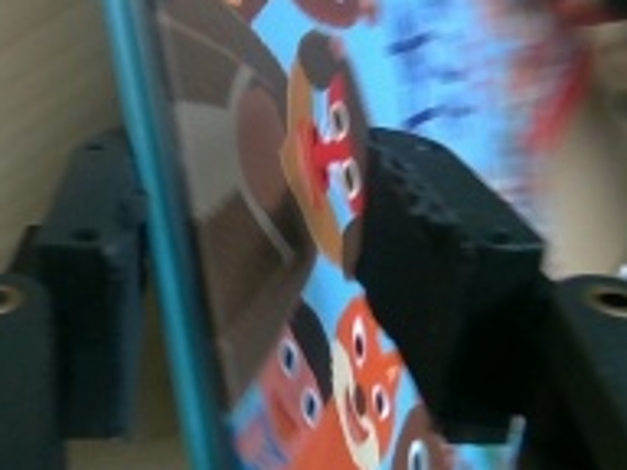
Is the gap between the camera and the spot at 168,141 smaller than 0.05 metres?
no
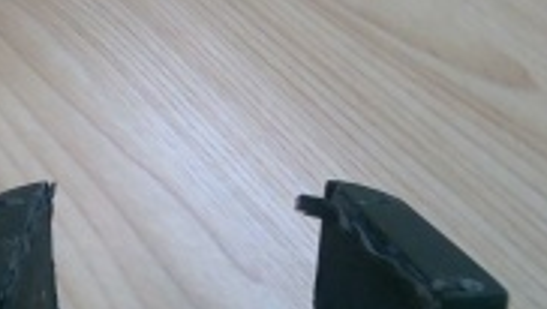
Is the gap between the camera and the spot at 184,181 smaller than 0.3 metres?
yes
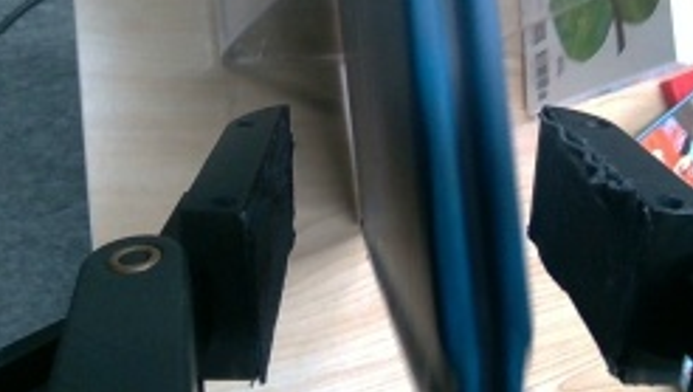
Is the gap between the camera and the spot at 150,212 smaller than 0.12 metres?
no
